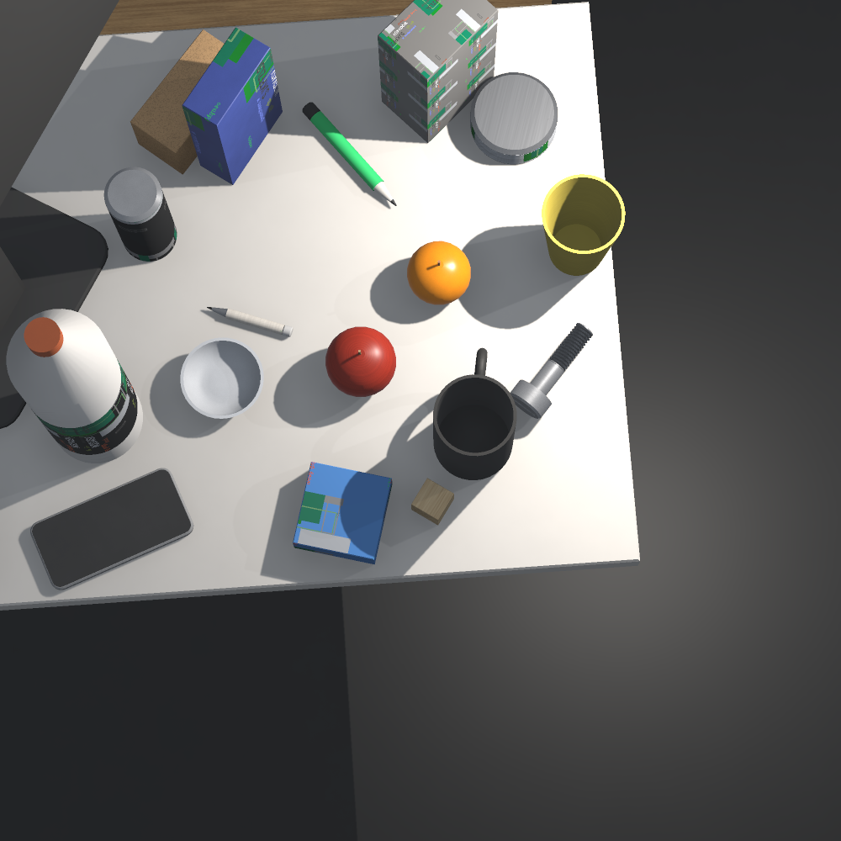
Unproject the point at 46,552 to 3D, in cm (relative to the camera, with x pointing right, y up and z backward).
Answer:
(-35.1, -12.4, -214.6)

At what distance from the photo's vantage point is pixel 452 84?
7.057 feet

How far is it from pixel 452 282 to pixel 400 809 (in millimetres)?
1020

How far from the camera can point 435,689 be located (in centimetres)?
299.0

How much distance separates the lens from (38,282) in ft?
7.224

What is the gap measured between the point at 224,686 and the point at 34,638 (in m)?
0.258

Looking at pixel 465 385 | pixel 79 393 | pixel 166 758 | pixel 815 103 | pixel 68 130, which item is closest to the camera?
pixel 79 393

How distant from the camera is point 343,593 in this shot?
3.018 m

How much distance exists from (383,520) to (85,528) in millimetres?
281

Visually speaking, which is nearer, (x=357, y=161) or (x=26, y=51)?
(x=26, y=51)

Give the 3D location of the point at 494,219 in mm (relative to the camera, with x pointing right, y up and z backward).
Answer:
(72, 196, -2223)

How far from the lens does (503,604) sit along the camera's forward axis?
3013mm

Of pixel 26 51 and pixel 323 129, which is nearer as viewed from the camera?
pixel 26 51

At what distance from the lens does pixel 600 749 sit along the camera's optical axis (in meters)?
2.971

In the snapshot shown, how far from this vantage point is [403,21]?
2.087 m

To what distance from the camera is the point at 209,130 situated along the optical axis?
6.882 feet

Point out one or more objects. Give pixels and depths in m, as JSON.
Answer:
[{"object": "pen", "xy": [254, 321], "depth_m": 2.192}, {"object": "box", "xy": [233, 106], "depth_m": 2.081}]

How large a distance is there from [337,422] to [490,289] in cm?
19.7
